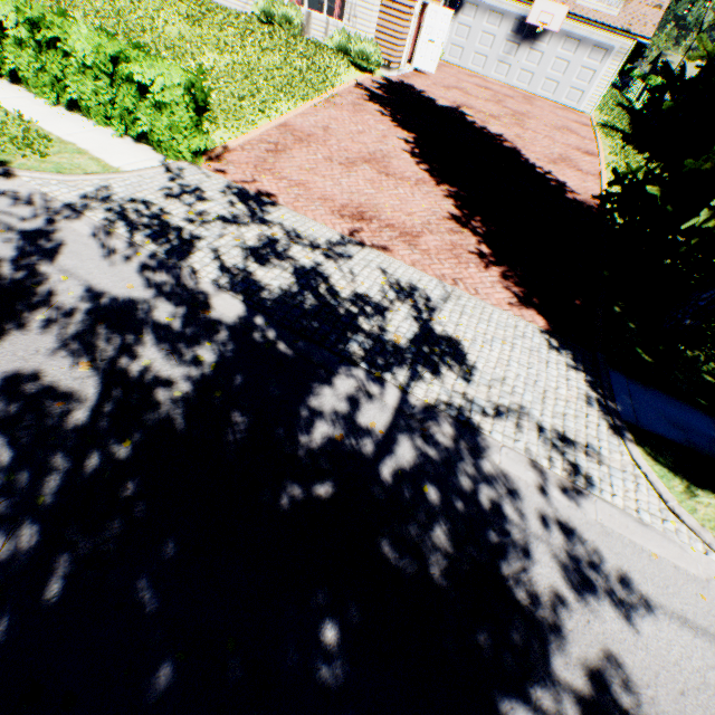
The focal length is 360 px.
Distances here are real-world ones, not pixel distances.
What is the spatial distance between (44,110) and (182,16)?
976cm

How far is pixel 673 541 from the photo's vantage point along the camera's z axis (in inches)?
182

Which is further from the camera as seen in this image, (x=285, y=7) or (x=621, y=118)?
(x=621, y=118)

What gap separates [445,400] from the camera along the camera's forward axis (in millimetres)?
5324

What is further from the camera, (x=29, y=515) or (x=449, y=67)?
(x=449, y=67)

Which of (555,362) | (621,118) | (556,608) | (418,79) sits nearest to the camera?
(556,608)

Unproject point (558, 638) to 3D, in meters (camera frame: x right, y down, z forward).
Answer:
(2.00, 2.81, 3.57)

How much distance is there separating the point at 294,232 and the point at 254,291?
2.19 m

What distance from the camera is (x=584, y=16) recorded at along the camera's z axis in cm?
1817

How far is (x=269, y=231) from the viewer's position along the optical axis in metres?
7.28

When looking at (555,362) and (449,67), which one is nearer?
(555,362)

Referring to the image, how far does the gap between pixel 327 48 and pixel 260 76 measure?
4.36m

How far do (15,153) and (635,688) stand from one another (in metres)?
12.3

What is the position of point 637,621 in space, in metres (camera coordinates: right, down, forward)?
(3.02, 2.85, 3.86)

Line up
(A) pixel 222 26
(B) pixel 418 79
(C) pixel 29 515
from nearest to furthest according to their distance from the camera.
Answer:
1. (C) pixel 29 515
2. (A) pixel 222 26
3. (B) pixel 418 79

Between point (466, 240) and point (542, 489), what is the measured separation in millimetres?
6122

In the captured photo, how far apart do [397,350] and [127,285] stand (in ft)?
13.9

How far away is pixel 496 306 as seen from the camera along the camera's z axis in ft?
24.4

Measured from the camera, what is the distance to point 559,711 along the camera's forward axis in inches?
126

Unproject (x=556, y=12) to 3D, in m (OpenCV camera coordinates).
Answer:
(10.22, -17.67, 18.33)

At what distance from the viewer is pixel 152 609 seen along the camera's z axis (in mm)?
3025

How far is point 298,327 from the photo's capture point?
18.4ft

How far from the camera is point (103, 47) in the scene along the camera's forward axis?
7.21 m
